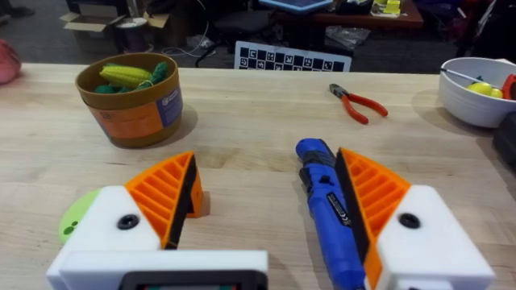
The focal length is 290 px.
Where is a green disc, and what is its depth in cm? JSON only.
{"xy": [76, 212], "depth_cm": 32.8}
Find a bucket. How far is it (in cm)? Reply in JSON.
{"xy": [137, 115], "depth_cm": 40.0}
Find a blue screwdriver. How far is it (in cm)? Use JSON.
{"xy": [326, 202], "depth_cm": 31.0}
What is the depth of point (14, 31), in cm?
364.4
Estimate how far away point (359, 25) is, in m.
1.31
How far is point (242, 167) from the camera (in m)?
0.41
